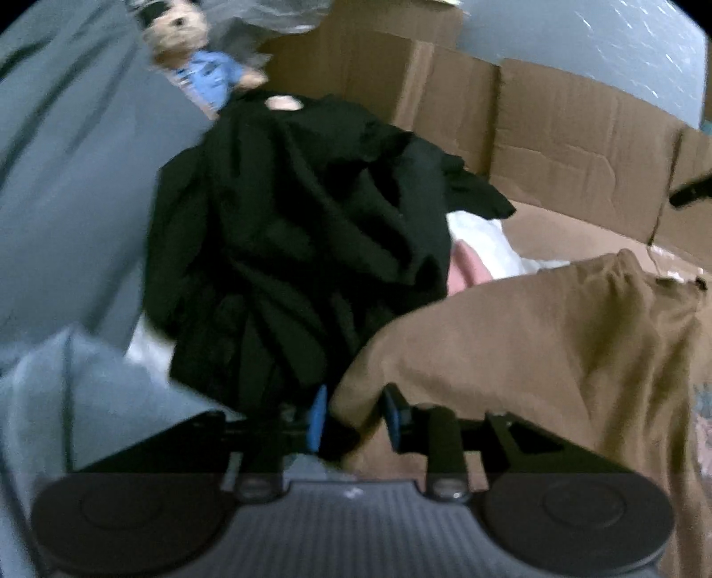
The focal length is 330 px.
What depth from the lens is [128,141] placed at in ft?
0.56

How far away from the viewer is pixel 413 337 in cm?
18.1

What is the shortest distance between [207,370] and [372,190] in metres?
0.15

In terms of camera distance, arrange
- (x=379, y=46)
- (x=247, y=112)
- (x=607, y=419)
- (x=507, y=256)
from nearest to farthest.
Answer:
(x=607, y=419) → (x=247, y=112) → (x=507, y=256) → (x=379, y=46)

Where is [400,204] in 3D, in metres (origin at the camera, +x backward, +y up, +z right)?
(-0.196, 0.066, 0.025)

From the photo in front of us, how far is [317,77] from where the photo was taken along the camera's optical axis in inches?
16.04

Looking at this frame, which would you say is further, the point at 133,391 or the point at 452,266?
the point at 452,266

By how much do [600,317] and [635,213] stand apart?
0.30 meters

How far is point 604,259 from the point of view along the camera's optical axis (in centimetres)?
28.6

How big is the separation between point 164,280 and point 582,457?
0.764 ft

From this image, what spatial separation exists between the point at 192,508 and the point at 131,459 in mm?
26

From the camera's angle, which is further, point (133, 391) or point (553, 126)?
point (553, 126)

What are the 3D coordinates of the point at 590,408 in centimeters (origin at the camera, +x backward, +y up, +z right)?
(-18.6, -6.8, 16.4)

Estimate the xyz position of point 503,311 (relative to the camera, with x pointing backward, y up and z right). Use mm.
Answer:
(-211, 1, 98)

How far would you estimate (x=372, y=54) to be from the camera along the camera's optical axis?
1.165ft

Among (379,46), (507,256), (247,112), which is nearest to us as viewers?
(247,112)

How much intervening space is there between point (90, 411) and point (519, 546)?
0.17 meters

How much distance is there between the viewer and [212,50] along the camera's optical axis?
324 mm

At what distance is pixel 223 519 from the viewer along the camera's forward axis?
0.05 metres

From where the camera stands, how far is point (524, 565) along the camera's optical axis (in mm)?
36

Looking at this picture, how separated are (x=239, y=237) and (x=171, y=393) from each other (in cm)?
9.7

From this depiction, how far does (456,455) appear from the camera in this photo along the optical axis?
7.4cm

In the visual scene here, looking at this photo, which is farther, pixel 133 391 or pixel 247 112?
pixel 247 112
